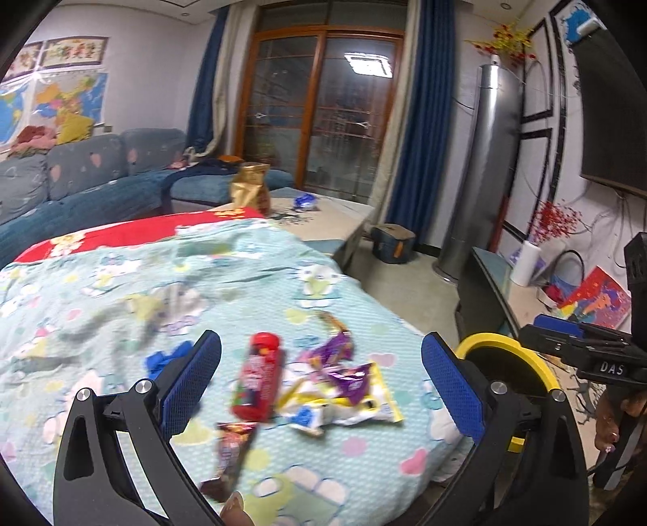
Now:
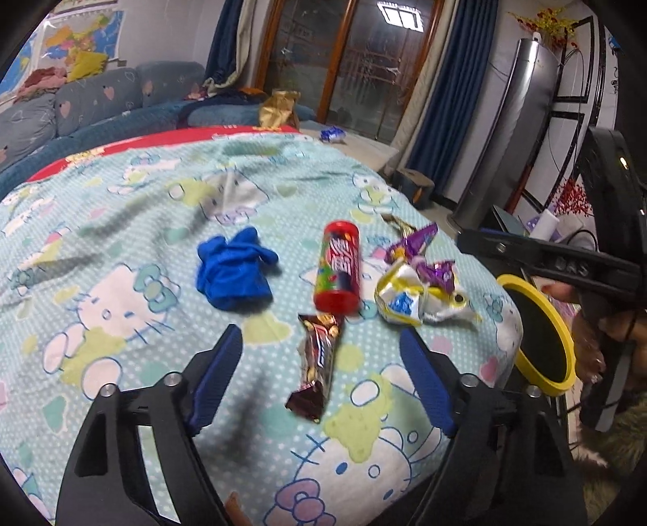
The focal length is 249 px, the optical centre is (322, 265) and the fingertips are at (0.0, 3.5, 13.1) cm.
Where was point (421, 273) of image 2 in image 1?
[330, 384]
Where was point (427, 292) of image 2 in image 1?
[332, 403]
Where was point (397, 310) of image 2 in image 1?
[297, 422]
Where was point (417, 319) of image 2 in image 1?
[317, 430]
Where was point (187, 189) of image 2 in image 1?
[139, 303]
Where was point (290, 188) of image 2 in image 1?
[232, 291]
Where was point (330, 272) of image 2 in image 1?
[241, 389]
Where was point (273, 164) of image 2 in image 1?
[218, 268]
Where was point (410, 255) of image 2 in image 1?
[325, 364]
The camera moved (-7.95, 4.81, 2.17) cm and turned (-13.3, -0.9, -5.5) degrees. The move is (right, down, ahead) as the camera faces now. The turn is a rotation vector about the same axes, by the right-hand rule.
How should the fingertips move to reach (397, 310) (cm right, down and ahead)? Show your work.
Match in image 1: (297, 422)
Lens distortion: too large to triangulate
Estimated depth: about 16.6 cm
Right of the camera: about 5.3 cm
Down from the camera: about 3.1 cm
Offset = (right, down, depth) - fingertips = (5.3, 3.1, 16.6) - (0.0, 3.5, 13.1) = (5.3, -0.4, 3.5) cm
Between the fingers? no
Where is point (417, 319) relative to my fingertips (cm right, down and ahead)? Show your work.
Match in image 1: (317, 430)
Lens distortion: too large to triangulate
Estimated depth: about 16.1 cm
Right of the camera: about 6.6 cm
Down from the camera: about 3.7 cm
Offset = (right, down, depth) - fingertips = (6.6, 3.7, 16.1) - (0.0, 3.5, 13.1) = (6.6, 0.2, 3.0) cm
Between the fingers? no
